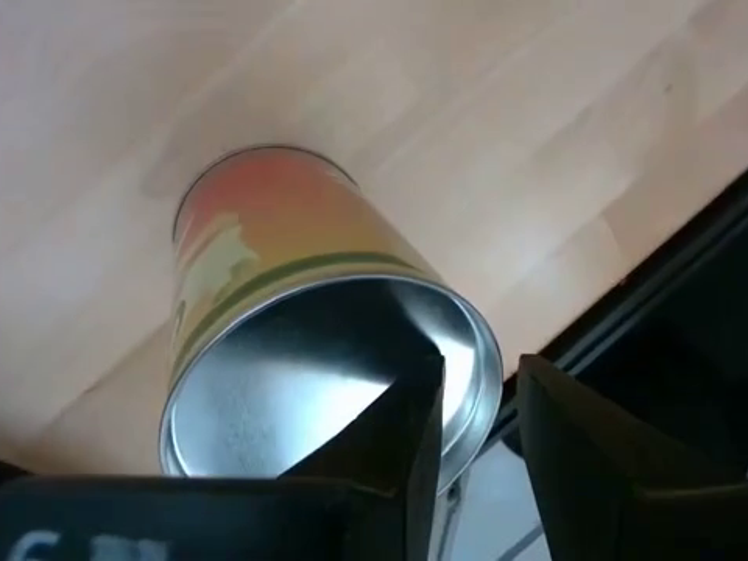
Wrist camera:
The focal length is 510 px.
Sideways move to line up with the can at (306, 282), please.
left by 33mm
